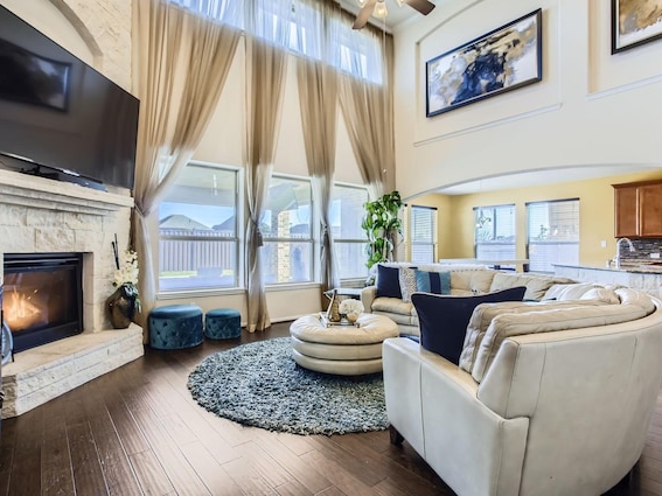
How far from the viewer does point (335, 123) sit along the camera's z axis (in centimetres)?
608

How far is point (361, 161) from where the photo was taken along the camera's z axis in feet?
21.6

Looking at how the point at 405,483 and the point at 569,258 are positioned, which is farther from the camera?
the point at 569,258

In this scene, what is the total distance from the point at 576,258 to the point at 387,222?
4886 mm

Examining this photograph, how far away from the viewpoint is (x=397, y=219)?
21.0 ft

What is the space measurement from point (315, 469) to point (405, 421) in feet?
1.76

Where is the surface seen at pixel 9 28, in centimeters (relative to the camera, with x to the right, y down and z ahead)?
(-226, -154, 237)

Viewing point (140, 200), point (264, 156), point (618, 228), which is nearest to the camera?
point (140, 200)

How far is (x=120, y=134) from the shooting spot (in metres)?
3.51

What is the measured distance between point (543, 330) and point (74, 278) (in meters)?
3.87

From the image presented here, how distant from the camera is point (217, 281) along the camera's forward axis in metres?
4.97

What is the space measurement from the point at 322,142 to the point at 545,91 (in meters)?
3.32

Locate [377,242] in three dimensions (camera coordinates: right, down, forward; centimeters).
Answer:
(81, -10, 627)

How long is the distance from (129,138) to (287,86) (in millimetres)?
2810

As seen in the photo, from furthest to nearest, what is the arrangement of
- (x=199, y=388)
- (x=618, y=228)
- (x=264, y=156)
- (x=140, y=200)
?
(x=618, y=228) > (x=264, y=156) > (x=140, y=200) > (x=199, y=388)

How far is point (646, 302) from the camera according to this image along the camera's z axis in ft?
5.78

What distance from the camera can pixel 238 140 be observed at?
503 centimetres

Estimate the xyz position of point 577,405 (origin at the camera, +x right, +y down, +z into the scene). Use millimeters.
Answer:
(928, 596, 1385)

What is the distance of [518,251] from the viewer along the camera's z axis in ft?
29.8

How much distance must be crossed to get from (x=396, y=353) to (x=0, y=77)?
3.20 meters

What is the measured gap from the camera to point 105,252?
3.56 m

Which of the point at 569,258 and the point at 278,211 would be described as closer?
the point at 278,211

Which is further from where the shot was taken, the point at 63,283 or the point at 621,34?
the point at 621,34
